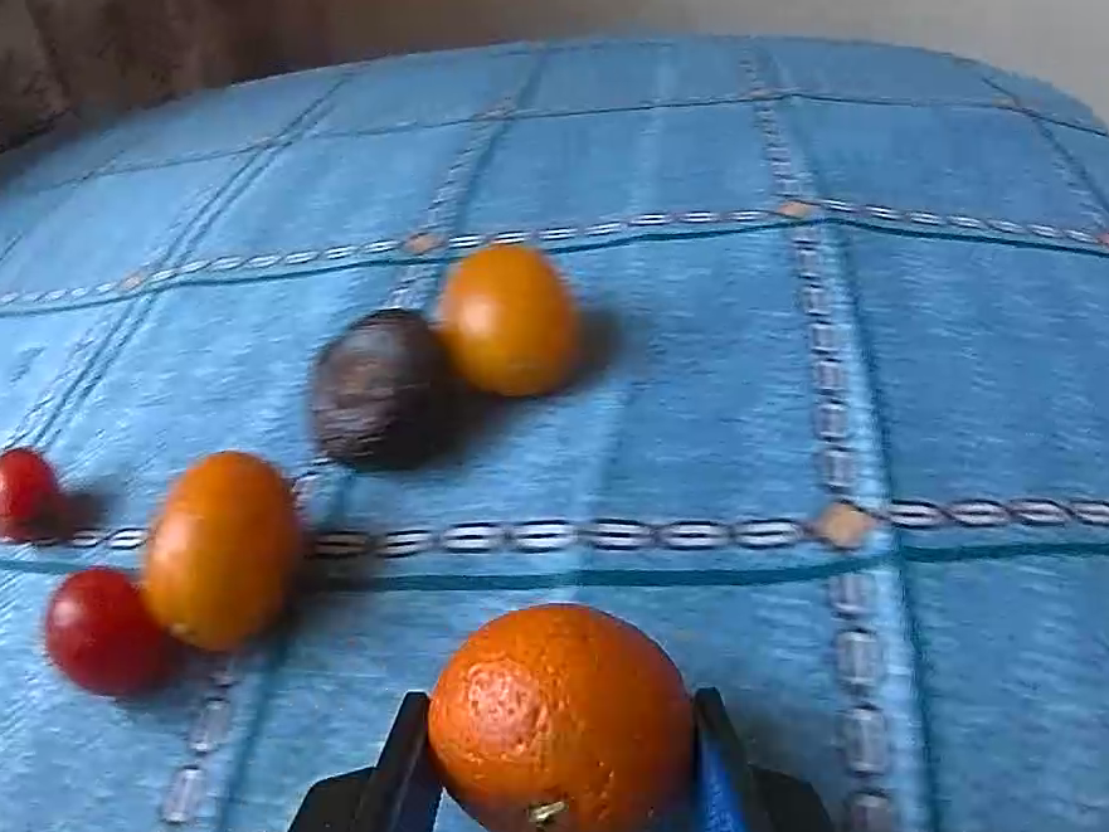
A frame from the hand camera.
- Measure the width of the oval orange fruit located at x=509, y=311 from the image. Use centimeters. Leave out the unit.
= 3.4
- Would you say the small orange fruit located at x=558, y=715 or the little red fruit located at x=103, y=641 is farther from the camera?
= little red fruit
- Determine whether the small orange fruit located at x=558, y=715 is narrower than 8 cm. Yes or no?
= Yes
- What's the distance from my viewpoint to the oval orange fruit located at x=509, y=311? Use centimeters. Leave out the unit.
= 18.0
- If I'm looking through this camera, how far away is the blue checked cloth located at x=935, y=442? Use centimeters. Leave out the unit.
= 16.5
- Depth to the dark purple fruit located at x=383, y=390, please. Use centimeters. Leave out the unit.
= 17.2
